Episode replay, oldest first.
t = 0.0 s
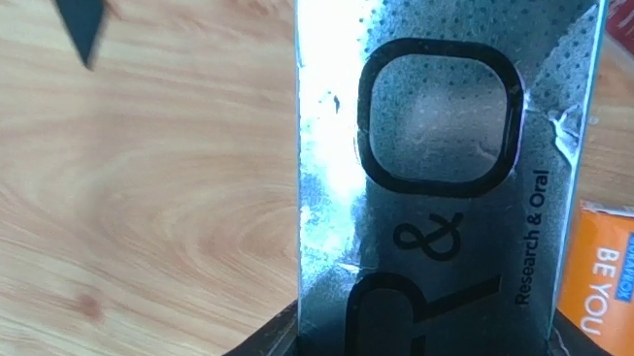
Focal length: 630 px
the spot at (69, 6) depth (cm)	32.2
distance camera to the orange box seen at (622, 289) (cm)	18.6
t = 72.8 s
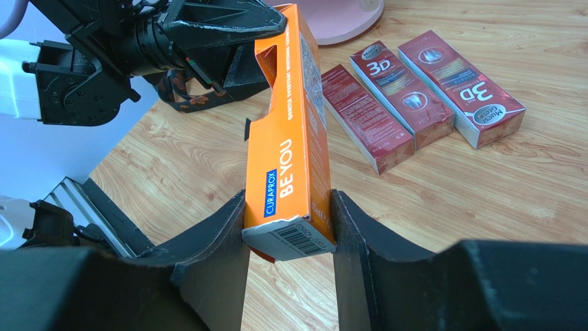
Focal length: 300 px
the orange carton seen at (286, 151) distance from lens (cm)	13.2
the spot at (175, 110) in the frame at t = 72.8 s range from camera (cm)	67.0
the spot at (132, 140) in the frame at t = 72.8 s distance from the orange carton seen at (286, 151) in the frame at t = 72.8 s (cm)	64.7
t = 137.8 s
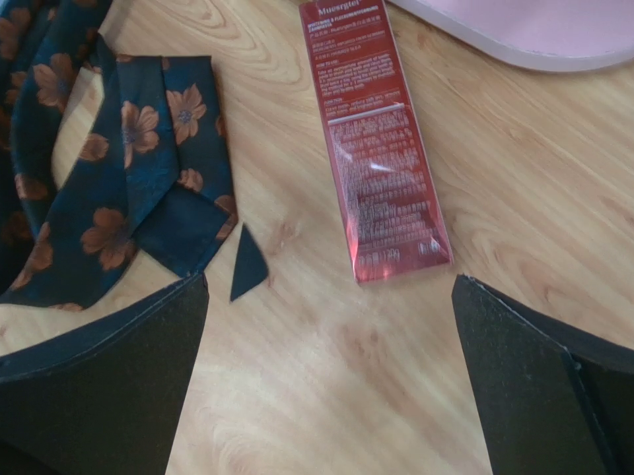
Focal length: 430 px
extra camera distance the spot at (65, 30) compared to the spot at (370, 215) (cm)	9.0
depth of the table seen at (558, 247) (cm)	25.8
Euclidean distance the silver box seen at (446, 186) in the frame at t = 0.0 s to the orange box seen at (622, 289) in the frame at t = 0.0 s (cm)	12.2
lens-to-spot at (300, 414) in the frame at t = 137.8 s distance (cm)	26.7
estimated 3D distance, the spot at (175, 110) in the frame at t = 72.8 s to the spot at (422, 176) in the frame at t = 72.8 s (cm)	53.8
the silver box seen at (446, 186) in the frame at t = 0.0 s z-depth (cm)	9.8
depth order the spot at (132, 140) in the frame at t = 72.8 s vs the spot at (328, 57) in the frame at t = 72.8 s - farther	spot at (132, 140) in the frame at t = 72.8 s
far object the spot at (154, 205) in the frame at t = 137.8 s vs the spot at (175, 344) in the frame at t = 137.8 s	spot at (154, 205) in the frame at t = 137.8 s
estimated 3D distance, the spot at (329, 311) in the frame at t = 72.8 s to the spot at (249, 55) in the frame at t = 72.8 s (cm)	28.4
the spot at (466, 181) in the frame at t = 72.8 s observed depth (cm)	35.5
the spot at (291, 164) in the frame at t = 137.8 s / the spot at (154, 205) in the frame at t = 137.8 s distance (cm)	10.1
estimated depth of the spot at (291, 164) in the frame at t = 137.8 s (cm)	30.6
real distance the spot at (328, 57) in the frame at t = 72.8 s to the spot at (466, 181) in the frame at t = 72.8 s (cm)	34.3
